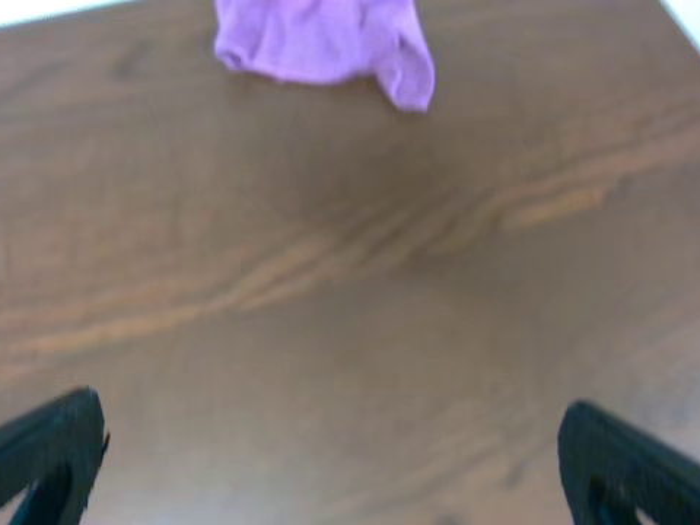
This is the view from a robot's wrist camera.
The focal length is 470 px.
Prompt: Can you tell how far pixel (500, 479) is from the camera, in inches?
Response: 13.2 inches

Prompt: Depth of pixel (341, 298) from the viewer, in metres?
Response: 0.374 metres

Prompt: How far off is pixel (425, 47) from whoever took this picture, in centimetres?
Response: 44.4 centimetres

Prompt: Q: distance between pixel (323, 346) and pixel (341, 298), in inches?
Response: 1.6 inches

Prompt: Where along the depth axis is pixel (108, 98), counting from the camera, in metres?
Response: 0.428 metres

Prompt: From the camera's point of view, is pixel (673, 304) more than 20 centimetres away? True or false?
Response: true

